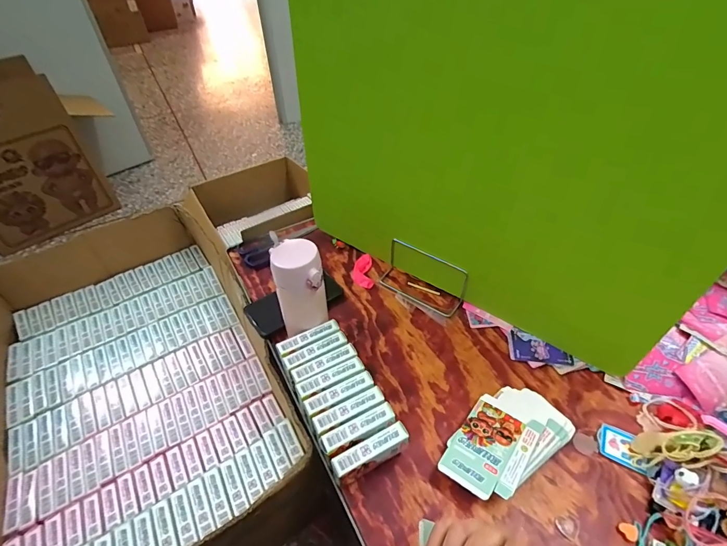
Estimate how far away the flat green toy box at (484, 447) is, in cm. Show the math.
Opposite edges: (504, 405), (460, 485)
Physical size ≈ 11.6 cm
Size in the image = √((504 - 460)² + (485 - 405)²) = 91 px
Focal length ≈ 380 px
Depth = focal length · physical size / size in the image = 380 · 11.6 / 91 = 48.4 cm
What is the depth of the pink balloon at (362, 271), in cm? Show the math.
Opposite edges: (363, 254), (367, 289)
Physical size ≈ 6.9 cm
Size in the image = √((367 - 363)² + (289 - 254)²) = 35 px
Depth = focal length · physical size / size in the image = 380 · 6.9 / 35 = 74.9 cm
